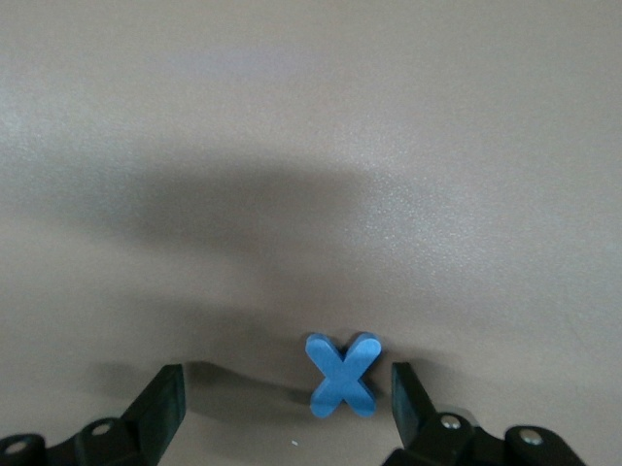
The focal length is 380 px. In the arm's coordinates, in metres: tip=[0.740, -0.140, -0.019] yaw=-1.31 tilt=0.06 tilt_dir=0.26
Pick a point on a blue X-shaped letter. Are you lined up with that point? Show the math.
Blue X-shaped letter: pixel (341, 373)
Going straight down, the gripper lands at: (288, 371)
Error right in the image ≈ 0.022 m
Error up in the image ≈ 0.008 m
Image right, in the arm's axes = (cos(yaw), sin(yaw)) = (cos(-1.31), sin(-1.31)) = (0.258, -0.966)
Image up, in the arm's axes = (-sin(yaw), cos(yaw)) = (0.966, 0.258)
Move = error right × image right + error up × image up = 0.022 × (0.258, -0.966) + 0.008 × (0.966, 0.258) = (0.013, -0.019) m
Goal = tip + move = (0.740, -0.140) + (0.013, -0.019) = (0.753, -0.159) m
Distance to move = √(0.013² + (-0.019)²) = 0.023 m
Lined up (within 0.02 m)? 0.023 ≥ 0.02, so no
